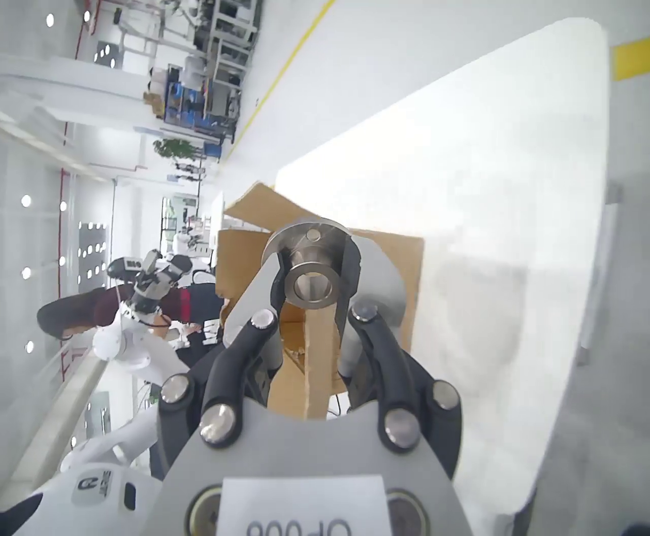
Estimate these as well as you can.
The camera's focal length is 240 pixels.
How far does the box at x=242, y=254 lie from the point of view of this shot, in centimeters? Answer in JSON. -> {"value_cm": 56.8}
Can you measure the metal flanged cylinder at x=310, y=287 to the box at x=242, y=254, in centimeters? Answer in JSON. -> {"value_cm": 47.1}
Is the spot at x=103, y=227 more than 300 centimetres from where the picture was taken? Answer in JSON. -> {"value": true}
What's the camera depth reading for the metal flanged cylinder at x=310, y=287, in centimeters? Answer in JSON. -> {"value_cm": 12.6}
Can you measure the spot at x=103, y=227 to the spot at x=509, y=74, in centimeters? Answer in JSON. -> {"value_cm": 760.6}
